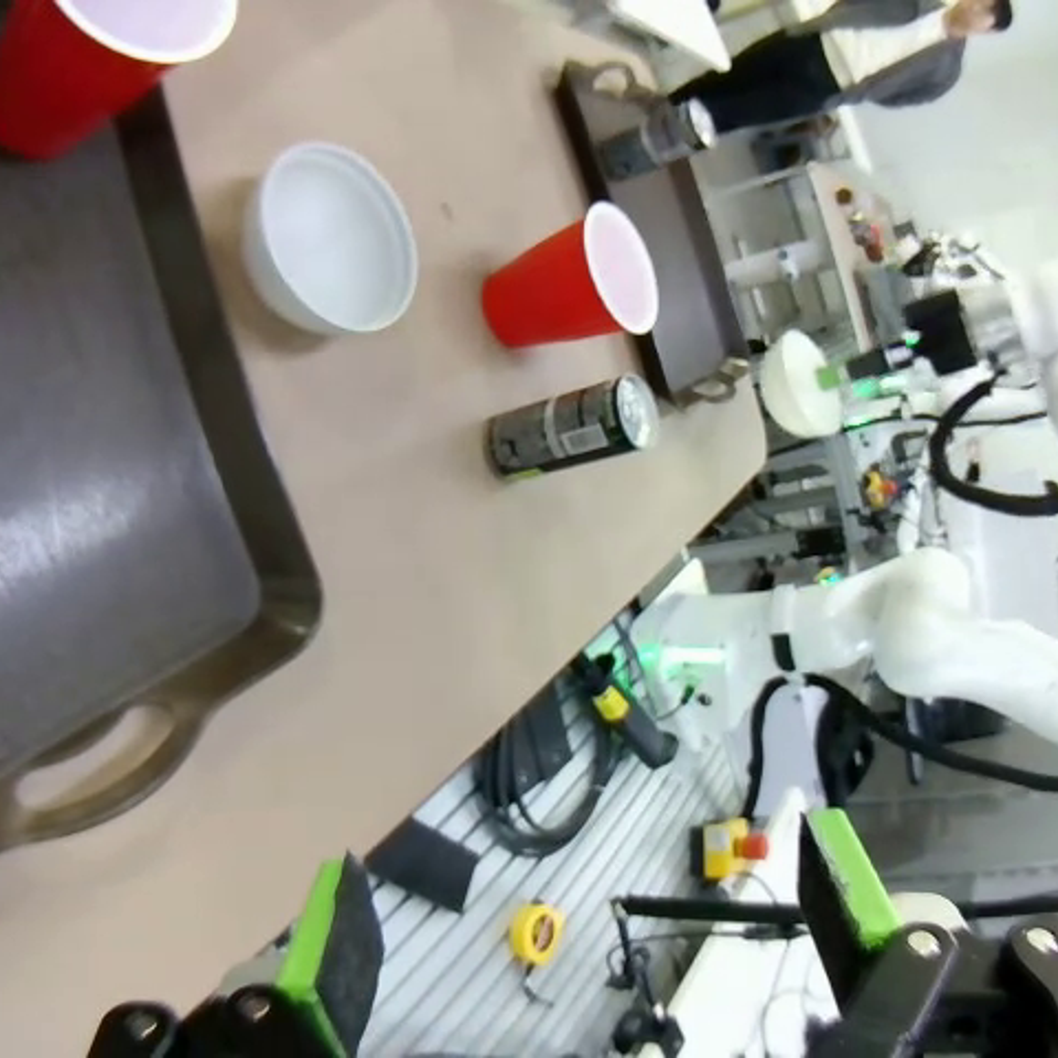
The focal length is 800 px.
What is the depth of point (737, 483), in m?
0.991
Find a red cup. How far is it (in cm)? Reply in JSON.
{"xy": [585, 285], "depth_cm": 52.0}
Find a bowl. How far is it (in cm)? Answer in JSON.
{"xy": [329, 243], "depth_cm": 44.7}
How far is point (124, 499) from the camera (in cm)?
32.7
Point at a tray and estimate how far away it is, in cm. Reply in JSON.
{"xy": [76, 541], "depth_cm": 30.4}
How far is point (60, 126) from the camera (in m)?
0.267
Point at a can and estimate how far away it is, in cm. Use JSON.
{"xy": [605, 419], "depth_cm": 50.2}
